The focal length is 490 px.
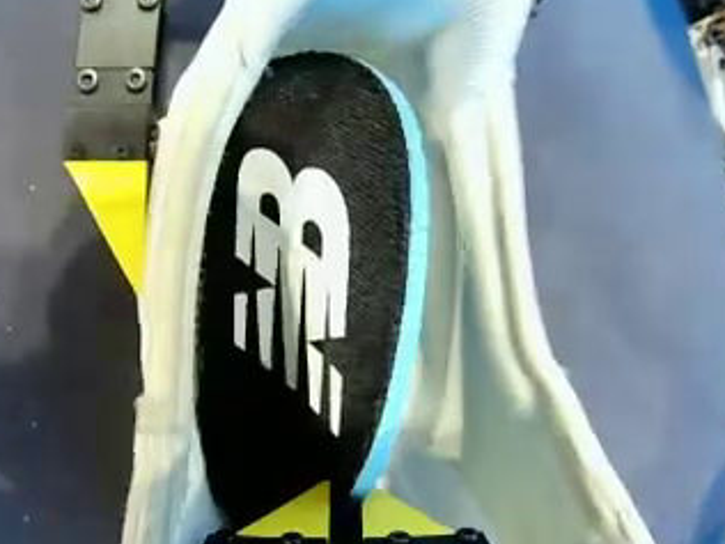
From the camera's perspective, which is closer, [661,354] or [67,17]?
[67,17]

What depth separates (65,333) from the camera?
134 millimetres

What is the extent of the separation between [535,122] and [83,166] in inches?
7.74

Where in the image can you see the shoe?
[492, 333]

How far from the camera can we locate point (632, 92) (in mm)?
256

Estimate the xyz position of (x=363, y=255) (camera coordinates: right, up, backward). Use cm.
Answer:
(0.0, 0.3, -10.3)

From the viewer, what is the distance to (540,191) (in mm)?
213

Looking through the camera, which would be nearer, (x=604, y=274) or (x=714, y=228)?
(x=604, y=274)

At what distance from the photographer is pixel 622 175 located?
241mm

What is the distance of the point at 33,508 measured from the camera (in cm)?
12.2

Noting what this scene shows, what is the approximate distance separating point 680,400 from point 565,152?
17.0 centimetres

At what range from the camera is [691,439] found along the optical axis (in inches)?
9.92

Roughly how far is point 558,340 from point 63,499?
0.212 metres

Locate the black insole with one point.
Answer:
(310, 290)

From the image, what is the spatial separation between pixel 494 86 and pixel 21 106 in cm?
15.4

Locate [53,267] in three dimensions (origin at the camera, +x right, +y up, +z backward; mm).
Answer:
(-100, 3, -135)

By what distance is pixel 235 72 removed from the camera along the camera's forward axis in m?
0.073

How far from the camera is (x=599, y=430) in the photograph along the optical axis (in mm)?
216
